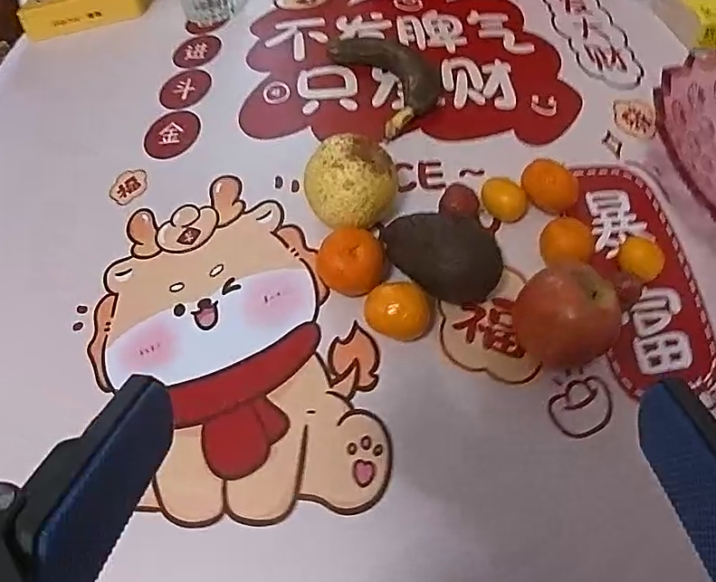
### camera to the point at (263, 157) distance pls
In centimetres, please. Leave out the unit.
45.8

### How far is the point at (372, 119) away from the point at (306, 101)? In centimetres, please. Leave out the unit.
6.8

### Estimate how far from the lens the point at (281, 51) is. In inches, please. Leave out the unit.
21.2

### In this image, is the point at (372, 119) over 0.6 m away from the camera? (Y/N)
N

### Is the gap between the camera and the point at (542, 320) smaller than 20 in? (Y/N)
Y

